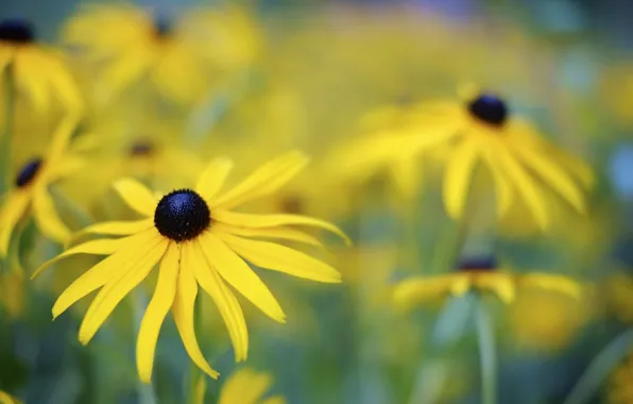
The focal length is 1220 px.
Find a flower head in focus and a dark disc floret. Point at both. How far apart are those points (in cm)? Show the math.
Flower head in focus: pixel (195, 256), depth ~ 29.8 cm
Dark disc floret: pixel (182, 215), depth ~ 30.2 cm
Offset in the image plane ~ 1.1 cm
Depth offset = 30.2 - 29.8 = 0.4 cm
Total distance = sqrt(offset in the image plane**2 + depth offset**2) = sqrt(1.1**2 + 0.4**2) = 1.2 cm
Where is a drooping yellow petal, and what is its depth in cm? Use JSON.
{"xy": [157, 312], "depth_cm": 28.7}
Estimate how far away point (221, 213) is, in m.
0.31
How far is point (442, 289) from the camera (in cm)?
33.9
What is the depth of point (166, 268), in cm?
29.4
